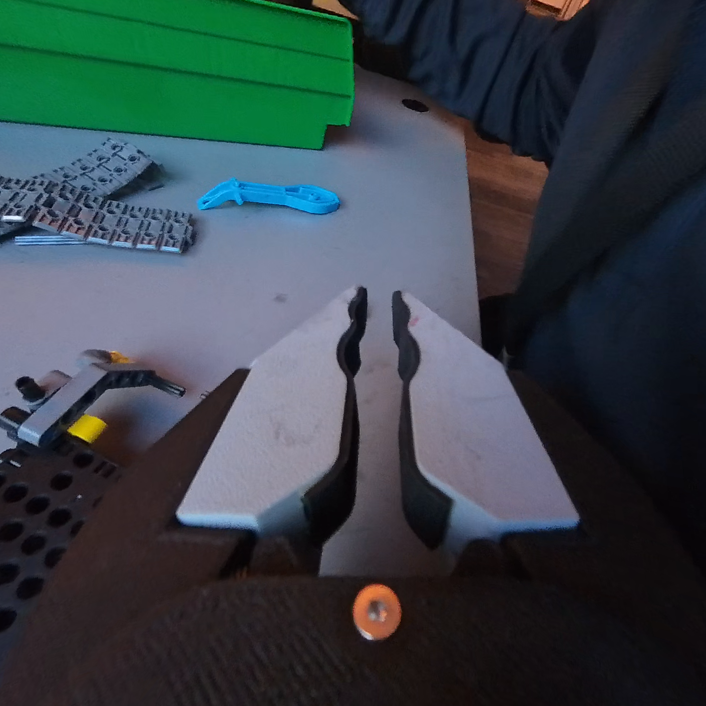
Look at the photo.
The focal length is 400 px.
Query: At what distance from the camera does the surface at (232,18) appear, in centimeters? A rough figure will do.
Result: about 26 cm
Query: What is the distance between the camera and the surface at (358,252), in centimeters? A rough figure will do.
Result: about 28 cm
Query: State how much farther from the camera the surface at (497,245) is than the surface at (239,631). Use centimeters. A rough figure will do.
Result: about 147 cm
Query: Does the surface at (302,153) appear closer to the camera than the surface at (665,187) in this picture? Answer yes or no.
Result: no
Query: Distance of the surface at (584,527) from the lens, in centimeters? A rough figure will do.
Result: about 6 cm
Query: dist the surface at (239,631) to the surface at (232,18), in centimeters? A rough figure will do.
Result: about 34 cm
